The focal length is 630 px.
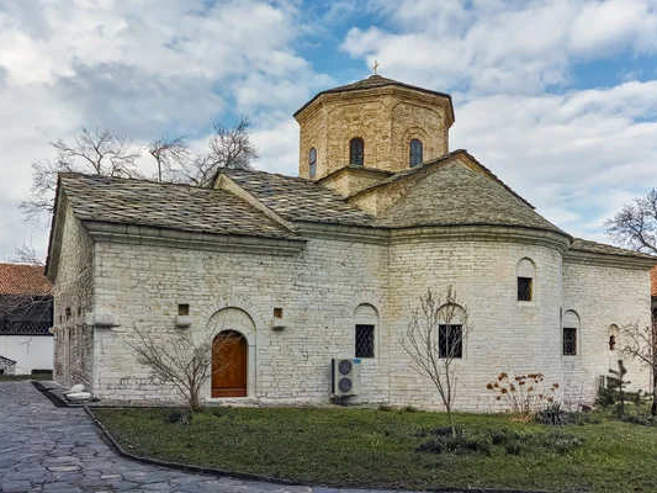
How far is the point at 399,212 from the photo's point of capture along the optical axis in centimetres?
1608

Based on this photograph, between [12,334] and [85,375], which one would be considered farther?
[12,334]

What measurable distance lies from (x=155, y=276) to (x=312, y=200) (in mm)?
5336

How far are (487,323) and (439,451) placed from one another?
6.53m

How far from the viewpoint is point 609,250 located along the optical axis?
19705 mm

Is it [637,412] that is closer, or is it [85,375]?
[85,375]

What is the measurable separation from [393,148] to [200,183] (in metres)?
14.1

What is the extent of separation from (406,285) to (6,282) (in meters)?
23.1

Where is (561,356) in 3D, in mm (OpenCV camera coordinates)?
(5979, 2832, 16277)

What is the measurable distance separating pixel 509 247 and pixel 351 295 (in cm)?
390

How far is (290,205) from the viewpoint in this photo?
51.8ft

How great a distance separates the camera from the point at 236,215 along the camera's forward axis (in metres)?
15.1

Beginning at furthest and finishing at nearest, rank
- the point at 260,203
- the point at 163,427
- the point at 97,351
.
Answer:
the point at 260,203 → the point at 97,351 → the point at 163,427

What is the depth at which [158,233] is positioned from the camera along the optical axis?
42.3 feet

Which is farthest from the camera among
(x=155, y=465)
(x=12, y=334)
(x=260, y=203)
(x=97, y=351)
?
(x=12, y=334)

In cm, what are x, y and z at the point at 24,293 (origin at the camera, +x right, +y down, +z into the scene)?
(-1420, 221, 2896)

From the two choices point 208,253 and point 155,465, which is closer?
point 155,465

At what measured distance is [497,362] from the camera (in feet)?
47.7

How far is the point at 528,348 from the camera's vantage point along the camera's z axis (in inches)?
584

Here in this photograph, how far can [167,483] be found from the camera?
21.7ft

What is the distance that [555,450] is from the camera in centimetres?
878

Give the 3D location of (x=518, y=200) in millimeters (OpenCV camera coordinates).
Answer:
(5475, -1335, 18265)

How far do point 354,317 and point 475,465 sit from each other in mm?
7533
